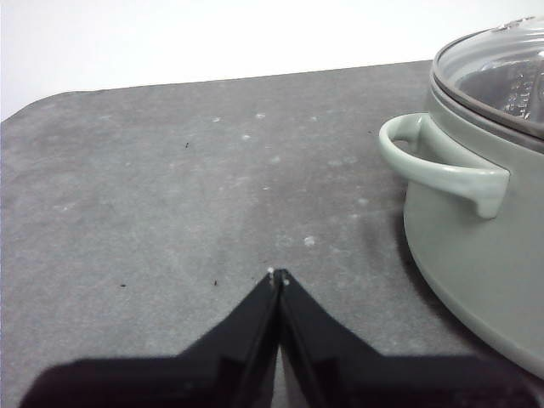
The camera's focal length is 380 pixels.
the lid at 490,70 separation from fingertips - 246 millimeters.
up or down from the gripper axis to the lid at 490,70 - Up.
